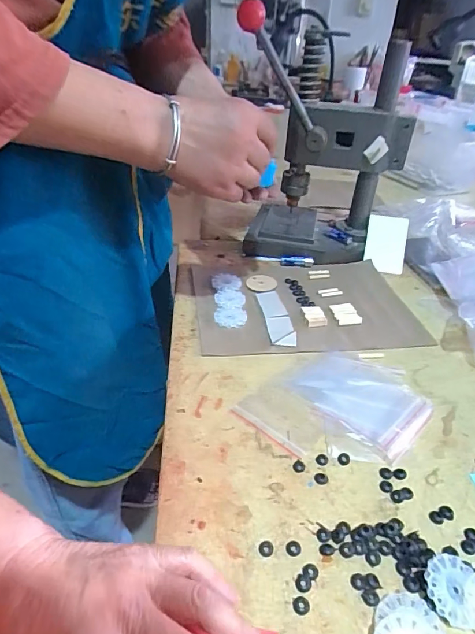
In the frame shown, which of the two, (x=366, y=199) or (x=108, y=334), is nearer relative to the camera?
(x=108, y=334)

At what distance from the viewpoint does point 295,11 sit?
2305 mm

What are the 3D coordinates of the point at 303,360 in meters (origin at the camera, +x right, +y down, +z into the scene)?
(0.073, 0.048, 0.455)

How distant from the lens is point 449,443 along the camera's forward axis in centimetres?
37.2

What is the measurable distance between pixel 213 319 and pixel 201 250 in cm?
19.7

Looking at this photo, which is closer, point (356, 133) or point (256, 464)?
point (256, 464)

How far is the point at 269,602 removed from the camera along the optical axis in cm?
25.7

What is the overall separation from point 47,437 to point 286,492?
293 mm

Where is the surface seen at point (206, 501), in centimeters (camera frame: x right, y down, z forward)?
(-2.4, 13.8, 31.1)

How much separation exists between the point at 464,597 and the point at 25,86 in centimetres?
43.7

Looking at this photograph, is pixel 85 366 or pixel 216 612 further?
pixel 85 366

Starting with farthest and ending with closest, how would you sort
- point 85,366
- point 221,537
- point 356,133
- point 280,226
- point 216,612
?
point 280,226, point 356,133, point 85,366, point 221,537, point 216,612

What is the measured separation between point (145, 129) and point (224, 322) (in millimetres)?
233

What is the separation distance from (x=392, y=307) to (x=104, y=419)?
399 millimetres

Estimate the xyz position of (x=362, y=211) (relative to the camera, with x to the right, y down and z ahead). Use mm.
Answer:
(201, -169, 673)

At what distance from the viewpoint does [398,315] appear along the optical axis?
0.548 m

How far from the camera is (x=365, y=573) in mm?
274

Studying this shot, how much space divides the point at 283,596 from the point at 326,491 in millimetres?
86

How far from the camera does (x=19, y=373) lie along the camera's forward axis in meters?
0.426

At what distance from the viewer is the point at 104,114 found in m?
0.326

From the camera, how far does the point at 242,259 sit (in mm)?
655

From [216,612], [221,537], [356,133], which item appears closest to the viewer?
[216,612]

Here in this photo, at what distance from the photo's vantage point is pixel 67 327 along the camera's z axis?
426 millimetres
